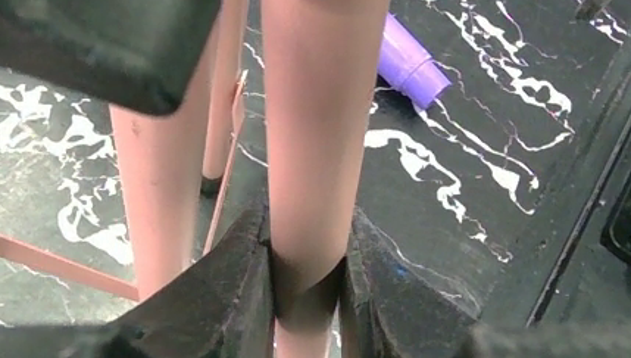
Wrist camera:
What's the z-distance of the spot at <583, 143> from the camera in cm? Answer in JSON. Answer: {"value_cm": 42.7}
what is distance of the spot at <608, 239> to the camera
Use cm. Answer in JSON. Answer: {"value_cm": 39.9}
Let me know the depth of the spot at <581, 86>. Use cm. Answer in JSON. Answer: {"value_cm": 44.7}
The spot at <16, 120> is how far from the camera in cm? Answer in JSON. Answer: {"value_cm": 35.2}
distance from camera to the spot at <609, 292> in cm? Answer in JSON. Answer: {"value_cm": 38.8}
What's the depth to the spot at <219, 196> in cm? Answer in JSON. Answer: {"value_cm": 34.7}
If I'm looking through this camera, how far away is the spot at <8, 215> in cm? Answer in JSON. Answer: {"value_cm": 33.0}
